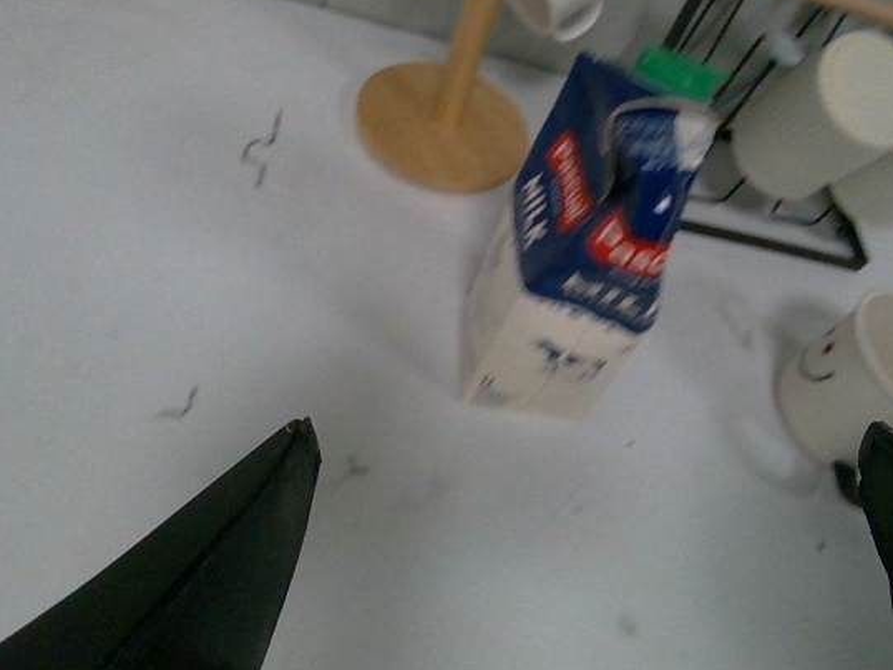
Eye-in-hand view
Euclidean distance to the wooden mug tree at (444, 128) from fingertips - 38.6cm
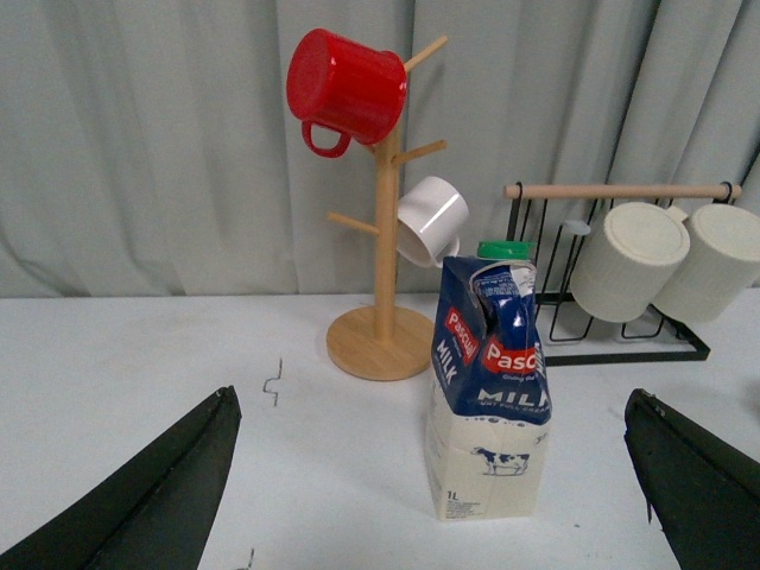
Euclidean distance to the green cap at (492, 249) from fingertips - 19.9cm
